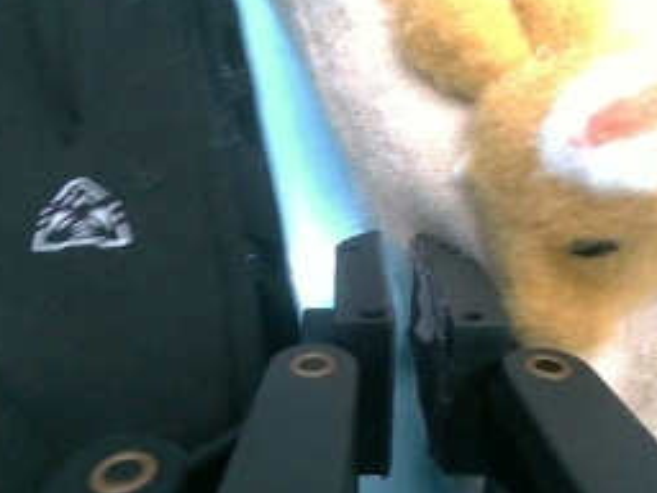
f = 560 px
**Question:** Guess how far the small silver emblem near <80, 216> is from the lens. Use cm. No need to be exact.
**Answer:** 9

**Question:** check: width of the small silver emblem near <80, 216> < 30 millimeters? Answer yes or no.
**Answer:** yes

